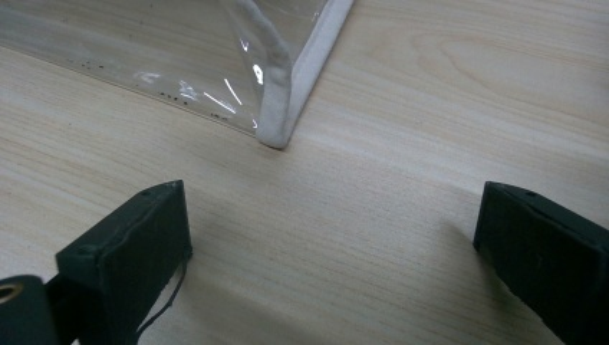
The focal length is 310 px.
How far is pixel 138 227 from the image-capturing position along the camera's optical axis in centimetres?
6.4

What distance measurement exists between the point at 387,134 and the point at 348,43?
50 millimetres

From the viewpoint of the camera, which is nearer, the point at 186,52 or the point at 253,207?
the point at 253,207

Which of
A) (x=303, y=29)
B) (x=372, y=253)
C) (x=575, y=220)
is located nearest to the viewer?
(x=575, y=220)

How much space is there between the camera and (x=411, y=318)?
9.1cm

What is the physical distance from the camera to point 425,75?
0.133 metres

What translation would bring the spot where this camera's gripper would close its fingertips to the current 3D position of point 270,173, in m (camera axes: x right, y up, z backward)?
(-0.021, 0.006, -0.001)

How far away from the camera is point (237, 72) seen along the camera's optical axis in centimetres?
13.5

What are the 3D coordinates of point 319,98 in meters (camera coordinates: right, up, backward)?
(0.006, 0.030, -0.128)

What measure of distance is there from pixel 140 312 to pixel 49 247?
62 mm

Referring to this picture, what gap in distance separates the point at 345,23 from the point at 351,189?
0.086 m

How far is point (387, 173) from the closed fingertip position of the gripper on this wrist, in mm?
22

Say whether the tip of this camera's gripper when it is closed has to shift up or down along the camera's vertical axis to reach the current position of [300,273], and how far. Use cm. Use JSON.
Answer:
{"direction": "down", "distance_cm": 2.5}

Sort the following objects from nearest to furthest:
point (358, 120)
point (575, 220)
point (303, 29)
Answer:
point (575, 220) → point (358, 120) → point (303, 29)

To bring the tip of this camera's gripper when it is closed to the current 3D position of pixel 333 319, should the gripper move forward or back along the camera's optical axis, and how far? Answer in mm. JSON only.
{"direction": "back", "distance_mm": 21}

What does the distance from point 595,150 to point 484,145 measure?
0.132 ft

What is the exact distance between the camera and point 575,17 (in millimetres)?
147

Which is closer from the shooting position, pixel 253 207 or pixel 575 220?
pixel 575 220

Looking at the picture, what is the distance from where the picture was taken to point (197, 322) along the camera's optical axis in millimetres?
92

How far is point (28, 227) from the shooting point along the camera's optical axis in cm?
10.5

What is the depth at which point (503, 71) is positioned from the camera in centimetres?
13.4

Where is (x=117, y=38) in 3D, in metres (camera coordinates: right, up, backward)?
(-0.088, 0.063, -0.145)

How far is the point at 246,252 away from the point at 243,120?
0.171ft

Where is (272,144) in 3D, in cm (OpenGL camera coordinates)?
(-1.2, 1.0, -11.8)

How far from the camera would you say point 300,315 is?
9.2 centimetres

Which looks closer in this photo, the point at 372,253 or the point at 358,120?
the point at 372,253

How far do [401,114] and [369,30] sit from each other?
0.160 feet
